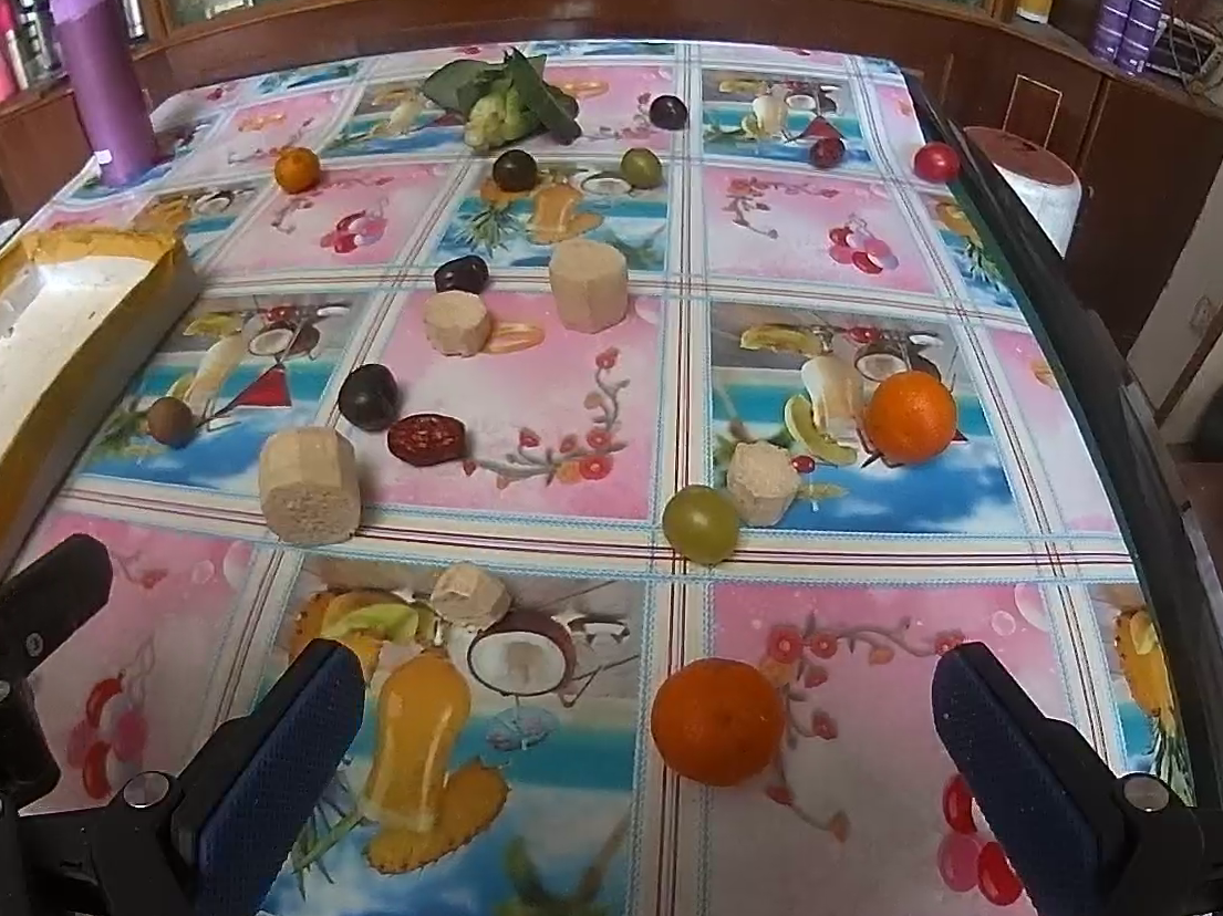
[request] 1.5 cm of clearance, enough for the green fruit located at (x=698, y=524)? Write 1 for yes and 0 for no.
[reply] 0
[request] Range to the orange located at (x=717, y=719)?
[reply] 16.2 cm
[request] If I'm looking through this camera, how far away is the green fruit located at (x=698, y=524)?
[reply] 21.4 cm
